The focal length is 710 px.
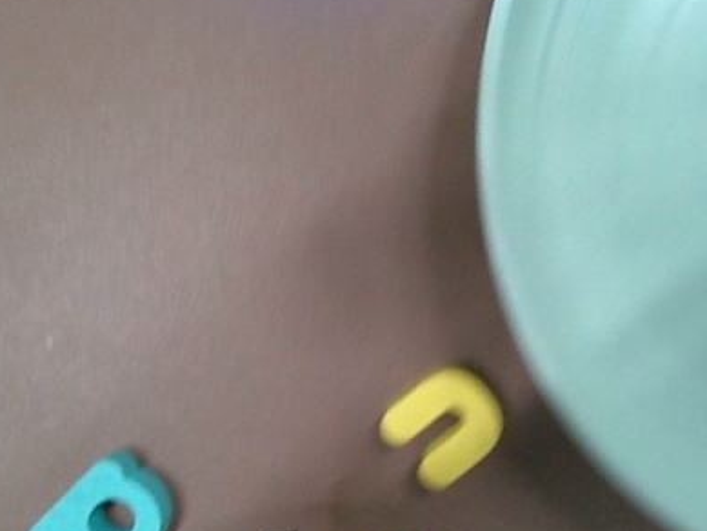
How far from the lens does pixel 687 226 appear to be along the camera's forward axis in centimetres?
15.8

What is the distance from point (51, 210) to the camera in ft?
0.565

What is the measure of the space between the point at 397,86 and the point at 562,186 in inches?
1.74

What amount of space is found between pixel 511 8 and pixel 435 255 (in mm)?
57

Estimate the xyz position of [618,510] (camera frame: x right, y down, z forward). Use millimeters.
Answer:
(66, 61, 167)

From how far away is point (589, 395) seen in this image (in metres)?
0.145

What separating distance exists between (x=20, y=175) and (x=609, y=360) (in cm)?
14.4

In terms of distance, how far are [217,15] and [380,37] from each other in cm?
3.8

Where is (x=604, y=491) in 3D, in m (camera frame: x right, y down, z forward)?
(0.062, 0.056, 0.167)

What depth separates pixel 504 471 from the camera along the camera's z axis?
6.64 inches

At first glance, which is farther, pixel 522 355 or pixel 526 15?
pixel 522 355

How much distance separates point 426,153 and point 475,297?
36 mm

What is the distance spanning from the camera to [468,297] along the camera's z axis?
0.167 metres

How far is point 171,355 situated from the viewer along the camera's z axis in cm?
17.3

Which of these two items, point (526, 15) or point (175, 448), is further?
point (175, 448)

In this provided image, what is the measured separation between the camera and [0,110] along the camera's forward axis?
0.172 m

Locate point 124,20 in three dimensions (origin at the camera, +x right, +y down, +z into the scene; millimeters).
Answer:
(-52, -56, 168)

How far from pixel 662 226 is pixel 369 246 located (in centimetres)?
6.8

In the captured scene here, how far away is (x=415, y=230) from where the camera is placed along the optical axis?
0.546ft

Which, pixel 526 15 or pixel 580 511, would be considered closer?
pixel 526 15

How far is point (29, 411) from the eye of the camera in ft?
0.578
